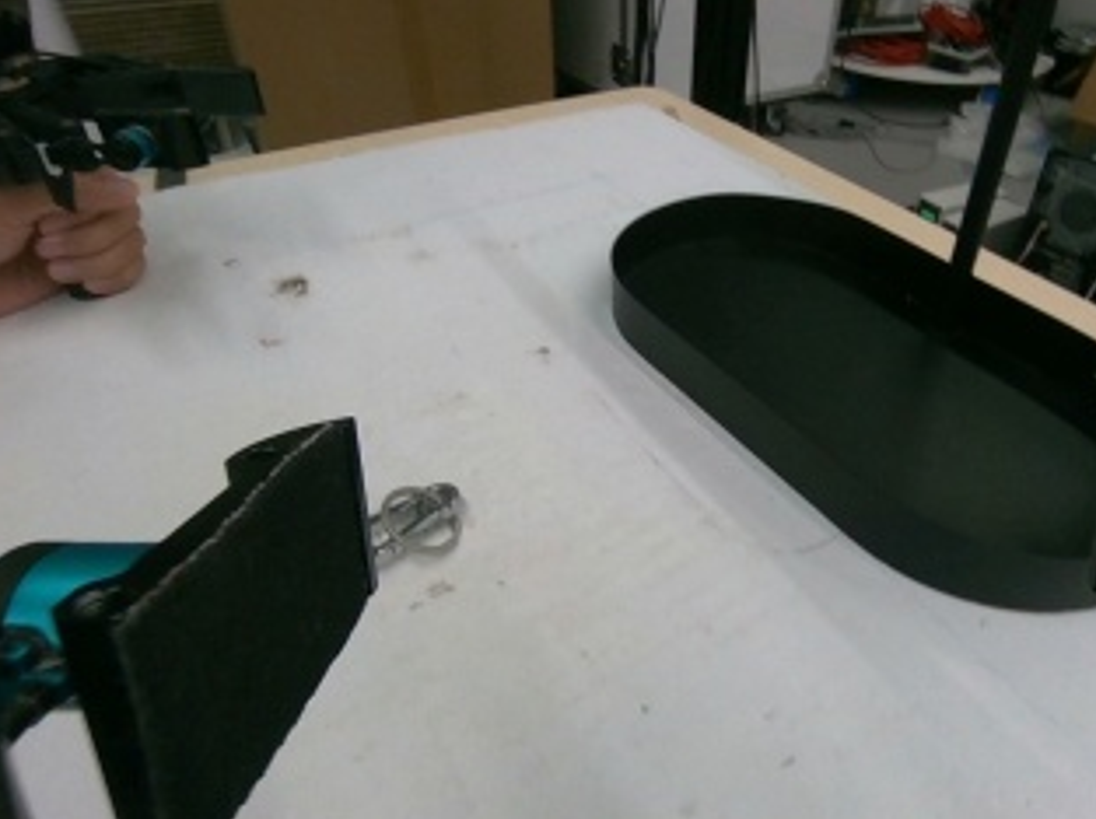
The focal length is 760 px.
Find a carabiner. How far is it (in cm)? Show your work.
Location: (418, 519)
Edge pixels: (410, 489), (422, 551)
Span in pixels = √((422 − 410)² + (551 − 489)²) = 63 px
Actual span ≈ 2.4 cm
Depth = focal length × actual span / span in pixels = 760 × 2.4 / 63 = 29.0 cm
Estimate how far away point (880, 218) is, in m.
0.53
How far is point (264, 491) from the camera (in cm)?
7.2
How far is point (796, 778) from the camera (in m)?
0.22
